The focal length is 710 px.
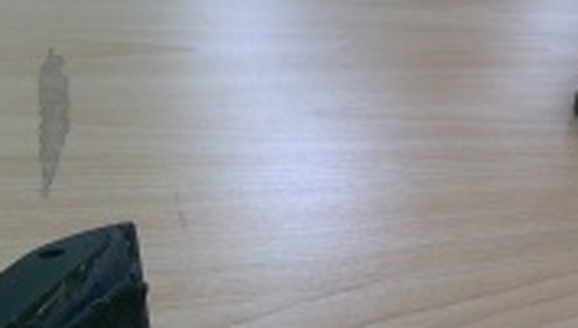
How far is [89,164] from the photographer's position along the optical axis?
0.229m

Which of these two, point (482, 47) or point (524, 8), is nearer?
point (482, 47)

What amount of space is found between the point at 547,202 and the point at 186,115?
5.11 inches

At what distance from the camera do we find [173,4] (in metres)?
0.340

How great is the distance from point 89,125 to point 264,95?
0.064 meters

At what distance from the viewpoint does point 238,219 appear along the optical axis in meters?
0.213

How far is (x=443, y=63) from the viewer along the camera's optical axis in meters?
0.323

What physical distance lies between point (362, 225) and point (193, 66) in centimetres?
11.1

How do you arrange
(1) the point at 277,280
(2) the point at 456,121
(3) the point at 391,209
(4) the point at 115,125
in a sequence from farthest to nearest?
1. (2) the point at 456,121
2. (4) the point at 115,125
3. (3) the point at 391,209
4. (1) the point at 277,280

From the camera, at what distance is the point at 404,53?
0.327 meters

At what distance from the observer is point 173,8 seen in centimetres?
33.8

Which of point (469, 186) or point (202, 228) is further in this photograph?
point (469, 186)

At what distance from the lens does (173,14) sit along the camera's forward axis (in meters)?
0.331

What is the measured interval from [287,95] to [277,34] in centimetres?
5.7

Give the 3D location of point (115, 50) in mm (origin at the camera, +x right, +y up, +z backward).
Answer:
(-65, 43, -296)

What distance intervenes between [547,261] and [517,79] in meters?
0.132

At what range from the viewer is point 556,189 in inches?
9.57

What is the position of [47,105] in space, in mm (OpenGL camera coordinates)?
(-78, 18, -256)

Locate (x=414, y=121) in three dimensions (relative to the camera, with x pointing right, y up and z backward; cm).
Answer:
(4.9, 1.6, -27.3)

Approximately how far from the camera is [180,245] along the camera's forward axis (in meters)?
0.201

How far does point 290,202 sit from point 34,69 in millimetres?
113

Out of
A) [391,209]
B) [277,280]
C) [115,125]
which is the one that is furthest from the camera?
[115,125]
